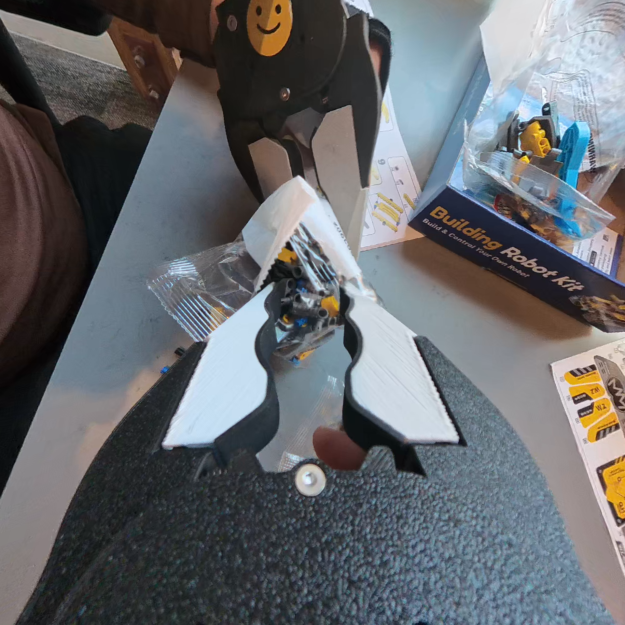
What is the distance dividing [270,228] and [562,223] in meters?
0.26

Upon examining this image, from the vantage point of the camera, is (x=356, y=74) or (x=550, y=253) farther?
(x=550, y=253)

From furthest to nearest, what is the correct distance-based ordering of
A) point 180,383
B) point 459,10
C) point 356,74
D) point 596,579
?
point 459,10, point 596,579, point 356,74, point 180,383

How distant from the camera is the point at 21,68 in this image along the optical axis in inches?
13.88

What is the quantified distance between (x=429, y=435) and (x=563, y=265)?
0.739 feet

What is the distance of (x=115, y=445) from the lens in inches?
2.41

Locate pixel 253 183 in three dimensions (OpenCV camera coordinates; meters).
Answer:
(-0.039, -0.084, 0.171)

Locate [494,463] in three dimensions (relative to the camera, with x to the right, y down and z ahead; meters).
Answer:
(0.041, 0.034, 0.059)

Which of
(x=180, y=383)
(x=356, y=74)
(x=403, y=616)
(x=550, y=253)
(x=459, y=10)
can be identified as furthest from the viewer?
(x=459, y=10)

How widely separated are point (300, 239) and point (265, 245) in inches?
0.66

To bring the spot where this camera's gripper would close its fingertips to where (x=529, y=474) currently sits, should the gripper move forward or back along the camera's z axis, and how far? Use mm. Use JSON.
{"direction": "back", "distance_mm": 96}

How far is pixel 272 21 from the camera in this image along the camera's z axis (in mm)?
129

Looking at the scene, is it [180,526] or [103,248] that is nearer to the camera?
[180,526]

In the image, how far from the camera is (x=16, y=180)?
0.701 feet

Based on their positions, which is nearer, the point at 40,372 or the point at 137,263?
the point at 137,263

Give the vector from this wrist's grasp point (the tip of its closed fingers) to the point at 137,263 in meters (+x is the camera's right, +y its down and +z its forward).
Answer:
(-0.134, -0.024, 0.049)

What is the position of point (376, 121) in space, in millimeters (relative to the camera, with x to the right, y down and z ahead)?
(33, -98, 134)

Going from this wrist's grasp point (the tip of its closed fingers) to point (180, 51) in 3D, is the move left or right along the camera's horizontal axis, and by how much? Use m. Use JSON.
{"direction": "left", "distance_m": 0.118}

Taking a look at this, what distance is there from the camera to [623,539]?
9.13 inches

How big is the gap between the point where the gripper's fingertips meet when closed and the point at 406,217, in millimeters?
148

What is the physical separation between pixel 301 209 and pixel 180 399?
87 millimetres

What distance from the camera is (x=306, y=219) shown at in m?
0.12

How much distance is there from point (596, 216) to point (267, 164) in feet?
0.67

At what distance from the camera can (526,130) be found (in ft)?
0.81

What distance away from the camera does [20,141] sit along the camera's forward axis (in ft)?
0.73

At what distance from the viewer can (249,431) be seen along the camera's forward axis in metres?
0.07

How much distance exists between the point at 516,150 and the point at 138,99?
3.981 feet
